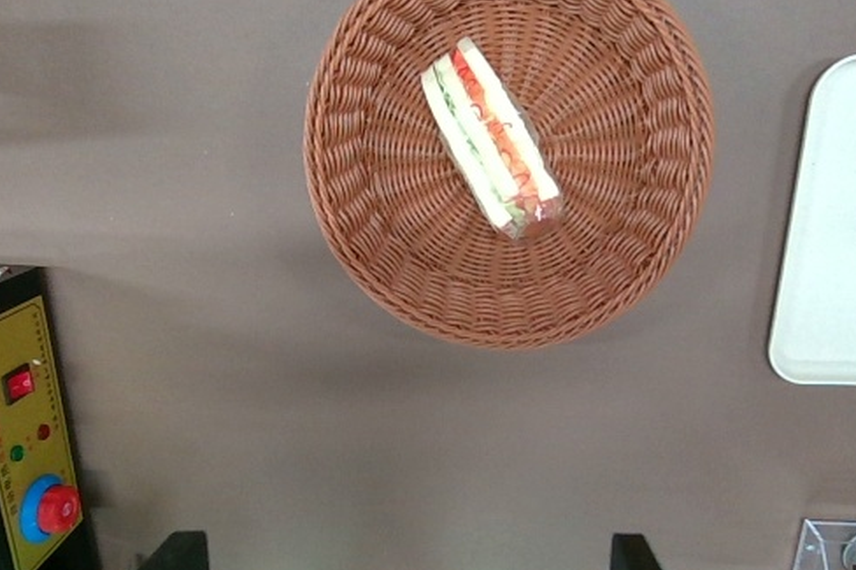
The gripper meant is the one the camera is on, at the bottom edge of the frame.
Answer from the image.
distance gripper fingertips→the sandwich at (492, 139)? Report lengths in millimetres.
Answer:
330 millimetres
